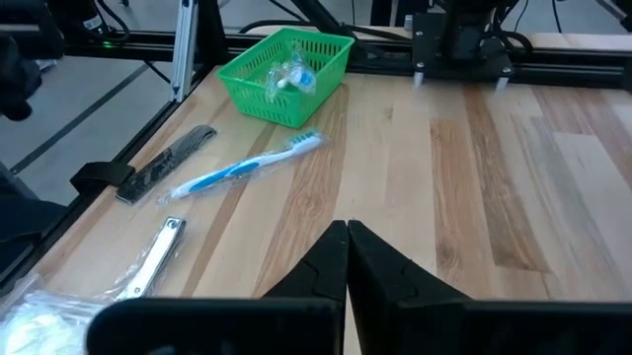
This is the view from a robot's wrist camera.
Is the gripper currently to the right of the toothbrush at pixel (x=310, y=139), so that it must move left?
Yes
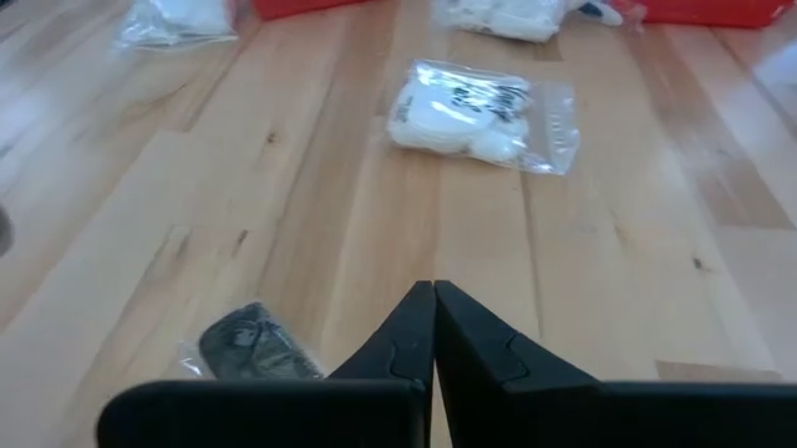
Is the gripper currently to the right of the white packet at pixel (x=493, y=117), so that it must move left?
No
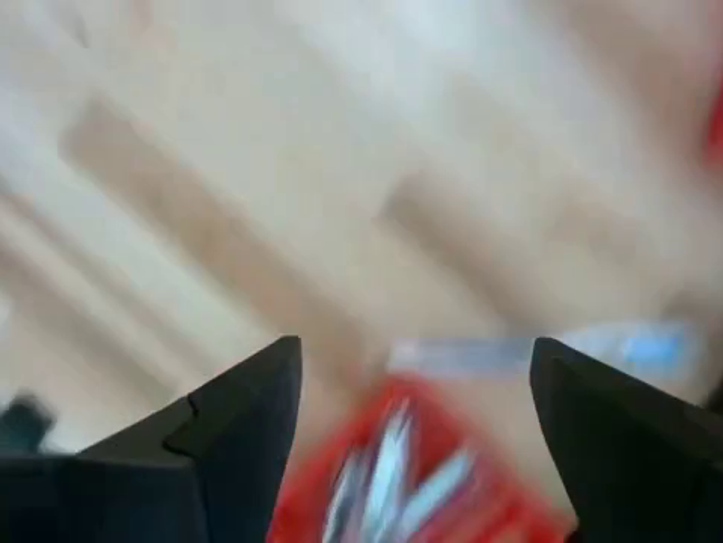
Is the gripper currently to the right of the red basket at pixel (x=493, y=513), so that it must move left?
No
